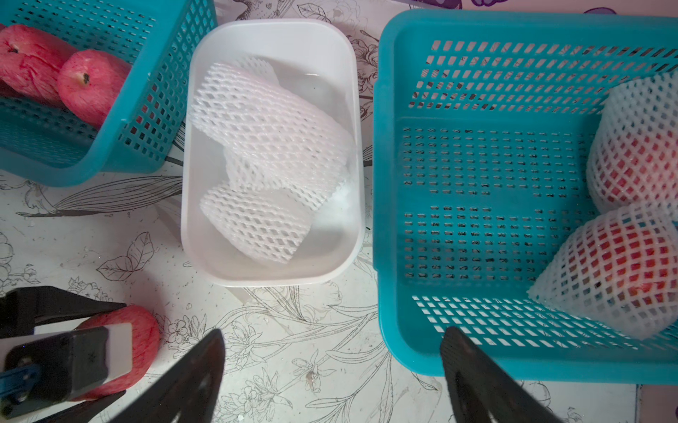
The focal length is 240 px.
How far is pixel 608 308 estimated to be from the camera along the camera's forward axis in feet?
0.65

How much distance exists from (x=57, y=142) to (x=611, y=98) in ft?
2.01

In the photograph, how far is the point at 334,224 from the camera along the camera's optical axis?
27.2 cm

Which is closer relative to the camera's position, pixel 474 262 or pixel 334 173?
pixel 334 173

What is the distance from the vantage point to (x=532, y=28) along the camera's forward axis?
7.84 inches

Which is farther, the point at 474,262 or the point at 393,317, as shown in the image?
the point at 474,262

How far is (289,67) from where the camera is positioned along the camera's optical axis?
0.28 m

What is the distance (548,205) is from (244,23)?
0.38m

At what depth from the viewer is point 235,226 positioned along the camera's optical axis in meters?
0.22

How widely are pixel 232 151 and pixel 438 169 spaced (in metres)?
0.23

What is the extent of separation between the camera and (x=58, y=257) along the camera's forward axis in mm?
268

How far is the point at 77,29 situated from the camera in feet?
1.01

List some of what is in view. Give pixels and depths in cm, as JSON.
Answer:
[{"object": "white tray", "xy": [271, 25], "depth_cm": 24.1}]

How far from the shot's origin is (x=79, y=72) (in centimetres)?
22.3

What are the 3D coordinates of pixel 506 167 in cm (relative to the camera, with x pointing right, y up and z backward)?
(20.7, 4.4, -28.5)

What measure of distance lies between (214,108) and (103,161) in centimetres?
8.9

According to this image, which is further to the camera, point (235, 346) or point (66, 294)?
point (235, 346)

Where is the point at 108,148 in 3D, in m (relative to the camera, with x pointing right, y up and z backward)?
(-0.169, 0.041, -0.179)
